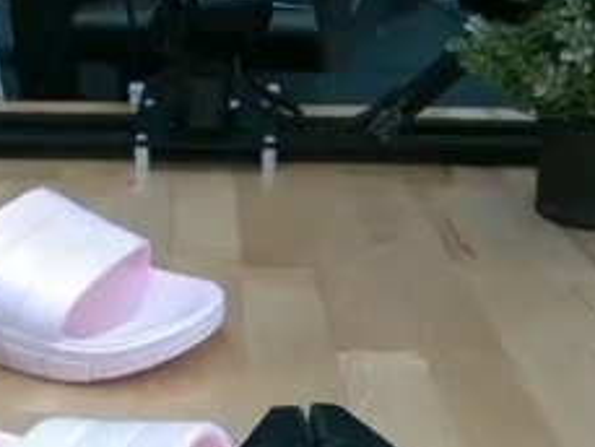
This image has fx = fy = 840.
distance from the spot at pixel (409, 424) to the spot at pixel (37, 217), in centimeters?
22.0 cm
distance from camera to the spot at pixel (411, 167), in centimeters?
75.3 cm
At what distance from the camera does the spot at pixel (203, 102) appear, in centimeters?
72.2 cm
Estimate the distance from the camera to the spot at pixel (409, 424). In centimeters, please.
40.2 cm
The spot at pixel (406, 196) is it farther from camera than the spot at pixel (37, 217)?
yes
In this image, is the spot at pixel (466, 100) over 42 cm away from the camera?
yes
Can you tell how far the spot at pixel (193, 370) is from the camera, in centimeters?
43.5 cm
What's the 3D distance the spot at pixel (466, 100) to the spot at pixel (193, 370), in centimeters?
48.5 cm
